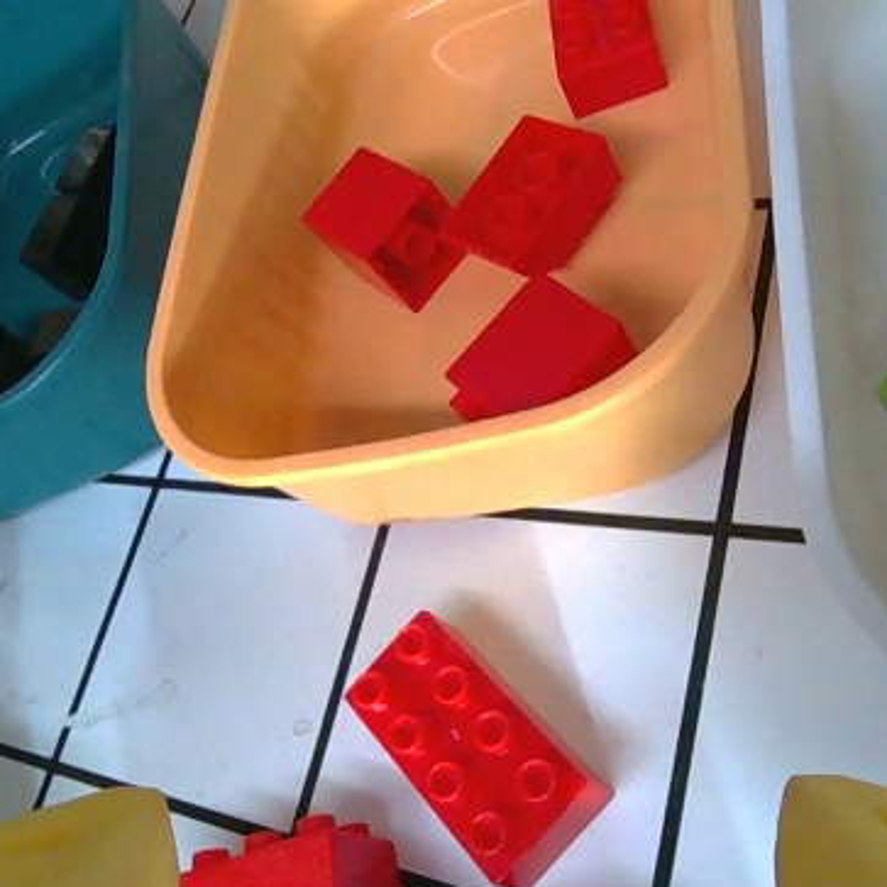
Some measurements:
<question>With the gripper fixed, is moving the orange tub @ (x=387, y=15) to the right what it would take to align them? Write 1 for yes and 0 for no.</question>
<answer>1</answer>
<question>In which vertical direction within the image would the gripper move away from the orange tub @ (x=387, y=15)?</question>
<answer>down</answer>
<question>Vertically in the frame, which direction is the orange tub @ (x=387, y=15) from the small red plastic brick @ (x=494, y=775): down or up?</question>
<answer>up</answer>
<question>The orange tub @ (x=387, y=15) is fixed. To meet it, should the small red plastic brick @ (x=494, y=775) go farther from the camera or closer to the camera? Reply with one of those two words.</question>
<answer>farther</answer>
